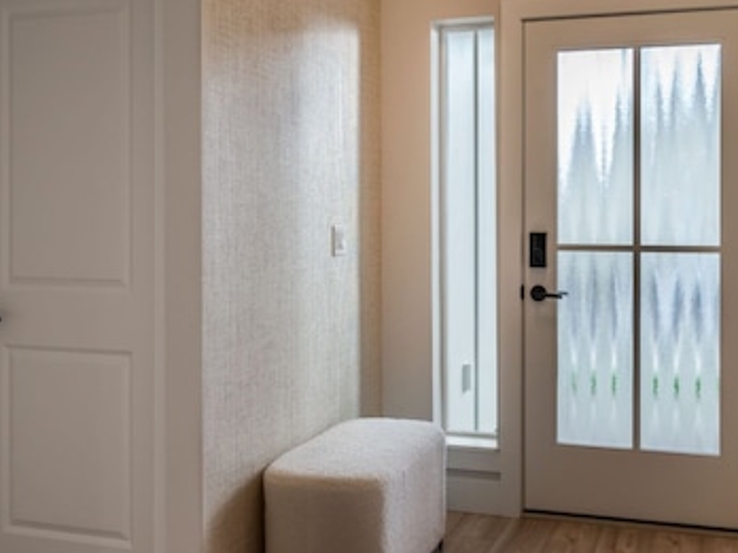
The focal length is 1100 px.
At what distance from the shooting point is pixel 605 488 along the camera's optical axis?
428cm

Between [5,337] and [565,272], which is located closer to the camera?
[5,337]

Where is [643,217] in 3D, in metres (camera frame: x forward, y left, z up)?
(4.18, -1.00, 0.22)

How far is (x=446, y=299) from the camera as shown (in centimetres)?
457

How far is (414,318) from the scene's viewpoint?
447 centimetres

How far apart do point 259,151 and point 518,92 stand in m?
1.38

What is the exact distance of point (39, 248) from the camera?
3266 millimetres

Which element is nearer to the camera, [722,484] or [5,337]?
[5,337]

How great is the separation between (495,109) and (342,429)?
1474 mm

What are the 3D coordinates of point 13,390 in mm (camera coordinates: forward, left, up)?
(3317, 1085, -353)

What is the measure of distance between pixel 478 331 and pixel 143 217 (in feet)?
5.97

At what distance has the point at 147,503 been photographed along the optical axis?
10.5ft

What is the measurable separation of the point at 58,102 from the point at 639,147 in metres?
2.14

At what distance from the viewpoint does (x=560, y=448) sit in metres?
4.32

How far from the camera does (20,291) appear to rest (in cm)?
329

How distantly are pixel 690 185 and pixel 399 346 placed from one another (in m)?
1.26

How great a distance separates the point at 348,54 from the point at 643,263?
1.33m

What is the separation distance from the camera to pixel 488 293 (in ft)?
14.9

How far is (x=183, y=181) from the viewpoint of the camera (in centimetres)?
289

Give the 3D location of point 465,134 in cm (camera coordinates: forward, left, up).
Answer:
(450, -39, 58)

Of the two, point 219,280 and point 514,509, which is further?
point 514,509
